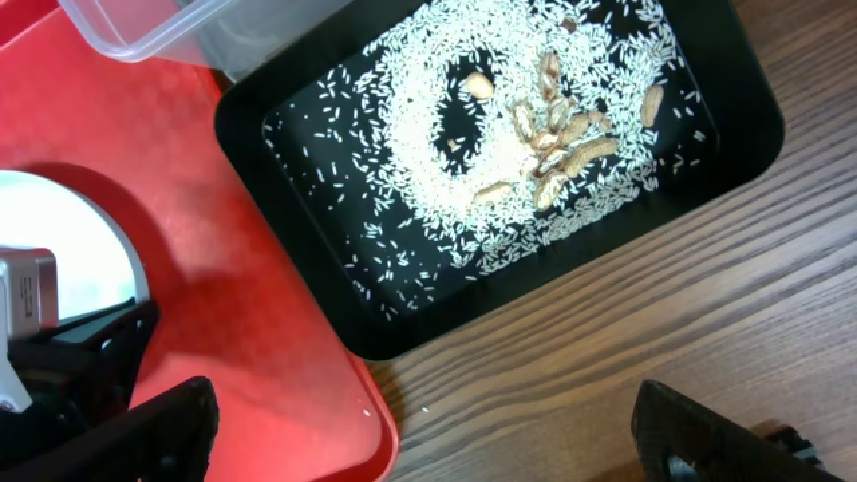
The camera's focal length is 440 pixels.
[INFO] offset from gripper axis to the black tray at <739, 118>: Right by 0.17 meters, up by 0.03 meters.
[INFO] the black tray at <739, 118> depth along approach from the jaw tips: 0.18 meters.
